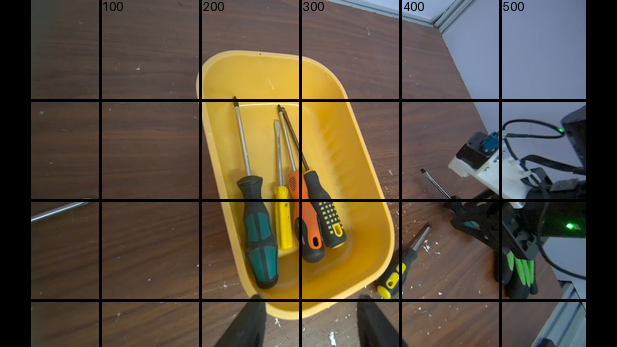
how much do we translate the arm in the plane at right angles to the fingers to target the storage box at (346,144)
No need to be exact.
Right 5 centimetres, up 2 centimetres.

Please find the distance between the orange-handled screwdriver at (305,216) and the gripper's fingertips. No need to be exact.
Approximately 12 centimetres.

